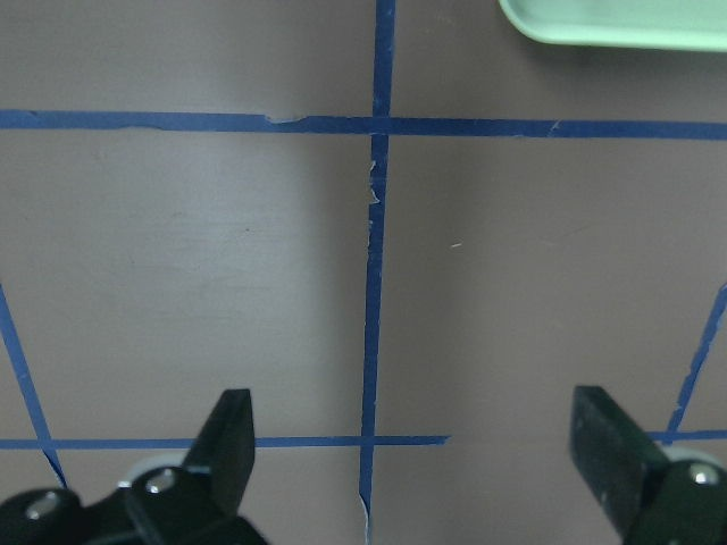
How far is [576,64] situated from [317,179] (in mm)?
156

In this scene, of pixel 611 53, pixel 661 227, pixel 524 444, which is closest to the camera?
pixel 611 53

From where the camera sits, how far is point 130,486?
0.321 feet

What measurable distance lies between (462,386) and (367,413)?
7.3 centimetres

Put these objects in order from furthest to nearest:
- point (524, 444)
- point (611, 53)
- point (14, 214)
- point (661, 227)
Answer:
point (524, 444), point (661, 227), point (14, 214), point (611, 53)

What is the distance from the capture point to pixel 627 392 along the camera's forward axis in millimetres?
395

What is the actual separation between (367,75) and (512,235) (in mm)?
131

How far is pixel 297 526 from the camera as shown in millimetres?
444

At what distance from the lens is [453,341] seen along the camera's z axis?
0.366m

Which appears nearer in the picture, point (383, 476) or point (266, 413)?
point (266, 413)

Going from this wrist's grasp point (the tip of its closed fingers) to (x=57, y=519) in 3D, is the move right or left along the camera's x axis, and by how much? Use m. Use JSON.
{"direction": "left", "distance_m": 0.064}

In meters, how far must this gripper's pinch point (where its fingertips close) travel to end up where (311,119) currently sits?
0.187

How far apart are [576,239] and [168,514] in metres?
0.302

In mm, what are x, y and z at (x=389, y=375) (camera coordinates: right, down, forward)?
(12, 74, 377)

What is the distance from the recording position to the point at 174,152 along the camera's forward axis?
0.976 ft

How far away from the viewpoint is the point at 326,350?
1.193 feet

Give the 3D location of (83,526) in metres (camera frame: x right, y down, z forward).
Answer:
(-0.051, 0.045, 0.094)

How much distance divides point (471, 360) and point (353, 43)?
0.726 ft

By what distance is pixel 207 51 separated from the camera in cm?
27.6

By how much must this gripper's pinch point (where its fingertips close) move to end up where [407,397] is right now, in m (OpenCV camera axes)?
(0.014, 0.054, 0.228)

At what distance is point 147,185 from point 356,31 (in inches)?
5.73

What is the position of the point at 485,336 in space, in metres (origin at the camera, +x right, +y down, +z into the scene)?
(0.078, 0.045, 0.366)

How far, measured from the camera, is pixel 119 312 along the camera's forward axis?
1.118 ft

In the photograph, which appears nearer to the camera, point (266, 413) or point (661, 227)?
point (661, 227)

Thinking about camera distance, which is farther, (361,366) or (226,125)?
(361,366)

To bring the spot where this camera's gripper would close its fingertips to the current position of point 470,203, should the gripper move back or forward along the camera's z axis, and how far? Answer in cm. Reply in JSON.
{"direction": "forward", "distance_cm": 16.2}

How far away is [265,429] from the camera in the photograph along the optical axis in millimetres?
394
